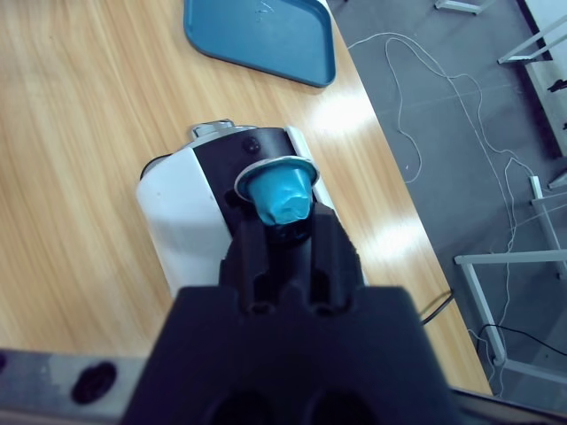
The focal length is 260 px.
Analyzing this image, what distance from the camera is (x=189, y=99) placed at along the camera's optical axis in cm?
34.0

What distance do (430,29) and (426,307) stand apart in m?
2.53

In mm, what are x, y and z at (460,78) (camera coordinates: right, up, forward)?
(1395, 1207, 2142)

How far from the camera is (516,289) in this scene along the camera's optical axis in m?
1.96

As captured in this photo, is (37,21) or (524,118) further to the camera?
(524,118)

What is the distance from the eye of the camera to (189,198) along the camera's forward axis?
114mm

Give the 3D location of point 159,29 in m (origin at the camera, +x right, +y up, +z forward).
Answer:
(-0.171, 0.256, 0.339)

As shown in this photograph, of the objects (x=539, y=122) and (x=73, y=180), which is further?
(x=539, y=122)

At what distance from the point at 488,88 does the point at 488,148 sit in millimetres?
650

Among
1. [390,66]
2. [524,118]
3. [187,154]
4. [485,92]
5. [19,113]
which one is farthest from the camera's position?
[524,118]

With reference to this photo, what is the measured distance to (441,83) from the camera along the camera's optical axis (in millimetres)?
2002

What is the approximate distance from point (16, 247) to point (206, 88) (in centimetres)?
27.6

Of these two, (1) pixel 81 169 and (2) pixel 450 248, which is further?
(2) pixel 450 248

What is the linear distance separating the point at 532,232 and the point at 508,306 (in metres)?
0.78

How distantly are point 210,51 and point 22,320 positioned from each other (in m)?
0.37

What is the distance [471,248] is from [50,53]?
2180 mm

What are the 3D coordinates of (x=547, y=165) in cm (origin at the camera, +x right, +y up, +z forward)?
(256.7, 59.7, 255.9)

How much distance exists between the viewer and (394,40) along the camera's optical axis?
72.79 inches

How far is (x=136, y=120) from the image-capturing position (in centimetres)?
30.8

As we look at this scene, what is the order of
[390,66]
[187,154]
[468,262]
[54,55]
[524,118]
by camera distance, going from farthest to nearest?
1. [524,118]
2. [390,66]
3. [468,262]
4. [54,55]
5. [187,154]

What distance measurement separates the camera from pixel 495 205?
203.0 centimetres

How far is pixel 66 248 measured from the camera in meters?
0.26

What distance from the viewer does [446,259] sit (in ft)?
5.47
